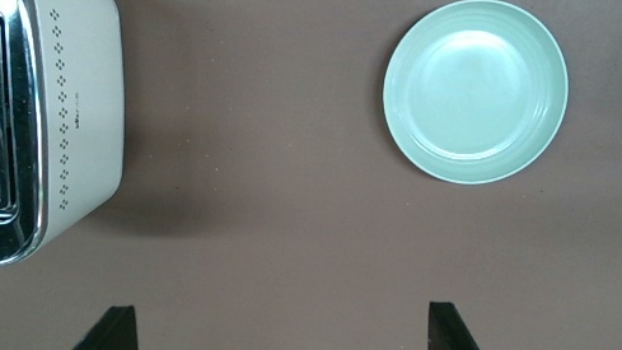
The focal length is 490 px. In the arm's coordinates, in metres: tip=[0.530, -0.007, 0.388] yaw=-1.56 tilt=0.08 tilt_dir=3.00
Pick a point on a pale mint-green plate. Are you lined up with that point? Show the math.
Pale mint-green plate: at (477, 91)
Spot straight below the gripper: (312, 124)
Error right in the picture: about 0.182 m
Error up in the picture: about 0.034 m
Picture right, in the arm's axes = (cos(yaw), sin(yaw)) = (cos(-1.56), sin(-1.56)) = (0.011, -1.000)
Picture up, in the arm's axes = (-sin(yaw), cos(yaw)) = (1.000, 0.011)
Move = error right * picture right + error up * picture up = 0.182 * (0.011, -1.000) + 0.034 * (1.000, 0.011) = (0.036, -0.182) m
Goal = tip + move = (0.530, -0.007) + (0.036, -0.182) = (0.566, -0.189) m
Length of the move = sqrt(0.036^2 + (-0.182)^2) = 0.186 m
Lined up (within 0.02 m)? 0.186 >= 0.02, so no
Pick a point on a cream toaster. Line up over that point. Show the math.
Cream toaster: at (1, 105)
Spot straight below the gripper: (312, 124)
Error right in the picture: about -0.228 m
Error up in the picture: about 0.048 m
Picture right, in the arm's axes = (cos(yaw), sin(yaw)) = (cos(-1.56), sin(-1.56)) = (0.011, -1.000)
Picture up, in the arm's axes = (-sin(yaw), cos(yaw)) = (1.000, 0.011)
Move = error right * picture right + error up * picture up = -0.228 * (0.011, -1.000) + 0.048 * (1.000, 0.011) = (0.045, 0.229) m
Goal = tip + move = (0.530, -0.007) + (0.045, 0.229) = (0.575, 0.222) m
Length of the move = sqrt(0.045^2 + 0.229^2) = 0.233 m
Lined up before the move (within 0.02 m)? 0.233 >= 0.02, so no
